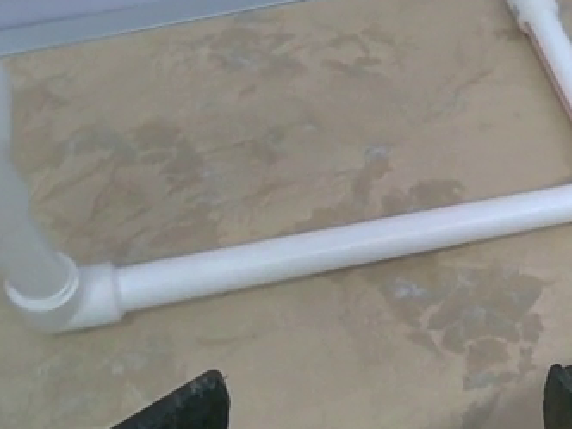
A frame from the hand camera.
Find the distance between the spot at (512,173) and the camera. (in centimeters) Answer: 49.8 cm
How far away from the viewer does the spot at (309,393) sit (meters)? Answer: 0.419 m
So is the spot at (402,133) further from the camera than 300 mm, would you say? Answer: yes
